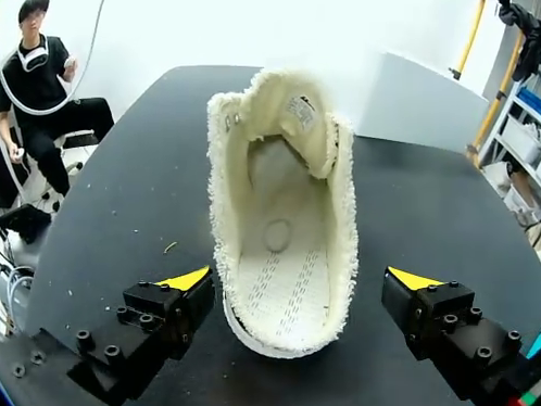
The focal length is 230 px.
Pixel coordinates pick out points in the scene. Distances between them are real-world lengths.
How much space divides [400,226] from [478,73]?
2059mm

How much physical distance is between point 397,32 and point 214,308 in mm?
1642

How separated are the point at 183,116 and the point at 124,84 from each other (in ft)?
4.42

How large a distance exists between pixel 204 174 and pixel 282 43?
4.238ft

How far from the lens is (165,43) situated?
1012 mm

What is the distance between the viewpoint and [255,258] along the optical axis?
0.16 m

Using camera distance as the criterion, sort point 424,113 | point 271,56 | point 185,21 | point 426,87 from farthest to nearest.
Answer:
point 271,56, point 185,21, point 424,113, point 426,87

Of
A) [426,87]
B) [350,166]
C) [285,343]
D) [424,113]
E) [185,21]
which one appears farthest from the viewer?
[185,21]

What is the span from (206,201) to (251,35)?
1.30 m

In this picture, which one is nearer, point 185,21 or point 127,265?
point 127,265

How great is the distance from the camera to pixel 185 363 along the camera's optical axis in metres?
0.11

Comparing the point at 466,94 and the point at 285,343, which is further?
the point at 466,94

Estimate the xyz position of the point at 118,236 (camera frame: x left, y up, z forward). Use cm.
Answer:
(13.1, -2.9, 16.5)

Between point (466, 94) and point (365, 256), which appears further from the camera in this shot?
point (466, 94)

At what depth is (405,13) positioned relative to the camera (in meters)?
0.87

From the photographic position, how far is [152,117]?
1.009 feet

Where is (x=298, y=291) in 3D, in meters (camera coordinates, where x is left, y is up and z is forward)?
(-0.017, -0.057, 0.140)

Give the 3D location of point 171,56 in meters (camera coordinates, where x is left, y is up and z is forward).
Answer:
(0.635, 0.857, 1.084)

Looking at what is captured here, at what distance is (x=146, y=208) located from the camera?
0.19 metres

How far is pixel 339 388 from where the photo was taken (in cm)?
10.4

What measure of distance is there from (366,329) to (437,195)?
21.7 cm

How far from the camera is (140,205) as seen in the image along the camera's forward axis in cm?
19.0

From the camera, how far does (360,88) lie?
0.982 ft
